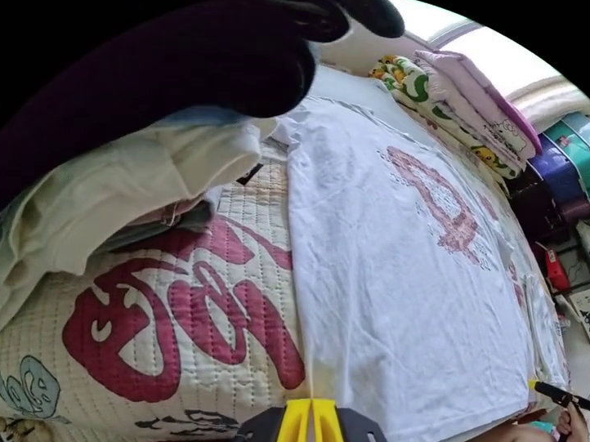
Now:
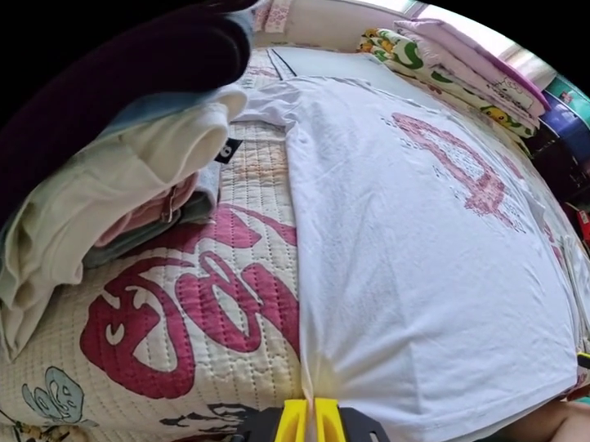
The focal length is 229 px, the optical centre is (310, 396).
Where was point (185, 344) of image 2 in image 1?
[173, 350]
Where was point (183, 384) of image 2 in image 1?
[167, 389]
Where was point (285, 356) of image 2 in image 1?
[266, 371]
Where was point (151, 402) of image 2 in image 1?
[130, 404]
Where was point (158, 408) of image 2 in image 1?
[136, 410]
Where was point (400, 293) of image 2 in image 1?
[373, 323]
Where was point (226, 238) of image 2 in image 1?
[221, 251]
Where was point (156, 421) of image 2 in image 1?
[131, 423]
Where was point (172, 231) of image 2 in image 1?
[168, 234]
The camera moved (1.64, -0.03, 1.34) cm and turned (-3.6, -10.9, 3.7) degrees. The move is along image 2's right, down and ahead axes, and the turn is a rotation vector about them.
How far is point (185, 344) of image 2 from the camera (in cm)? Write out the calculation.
Match in image 1: (173, 350)
Lens distortion: too large to triangulate
Estimated depth ≈ 14.1 cm
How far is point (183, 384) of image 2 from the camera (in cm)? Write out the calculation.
Match in image 1: (167, 389)
Lens distortion: too large to triangulate
Estimated depth ≈ 14.6 cm
